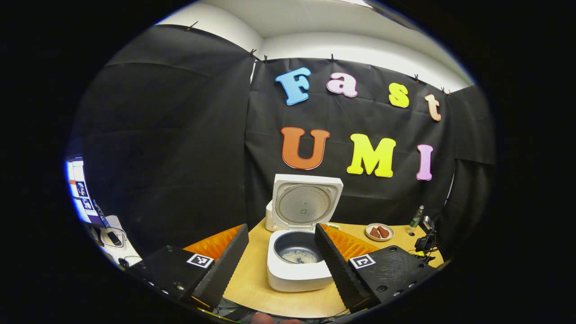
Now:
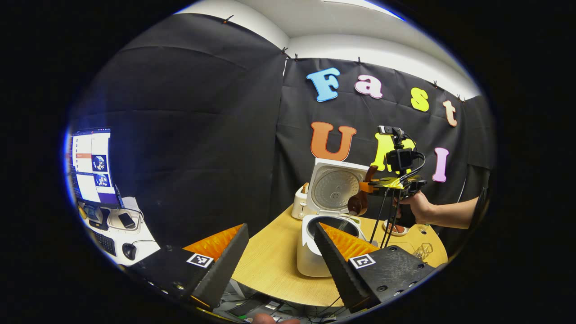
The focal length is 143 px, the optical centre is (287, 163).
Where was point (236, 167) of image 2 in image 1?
[206, 181]
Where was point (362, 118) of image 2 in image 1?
[335, 119]
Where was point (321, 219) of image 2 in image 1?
[293, 234]
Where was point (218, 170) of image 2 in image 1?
[187, 185]
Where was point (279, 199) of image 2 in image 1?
[255, 209]
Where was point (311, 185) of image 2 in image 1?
[275, 202]
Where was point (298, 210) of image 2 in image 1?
[271, 223]
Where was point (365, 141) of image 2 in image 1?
[340, 143]
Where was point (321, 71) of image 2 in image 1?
[291, 72]
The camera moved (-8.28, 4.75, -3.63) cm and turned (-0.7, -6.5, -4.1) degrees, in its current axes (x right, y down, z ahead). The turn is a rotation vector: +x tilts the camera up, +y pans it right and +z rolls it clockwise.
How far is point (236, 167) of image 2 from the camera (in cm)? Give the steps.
Same point in image 1: (206, 181)
Lens distortion: too large to triangulate
Depth ≈ 77.3 cm
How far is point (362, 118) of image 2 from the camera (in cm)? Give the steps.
Same point in image 1: (335, 119)
Lens distortion: too large to triangulate
Depth ≈ 83.3 cm
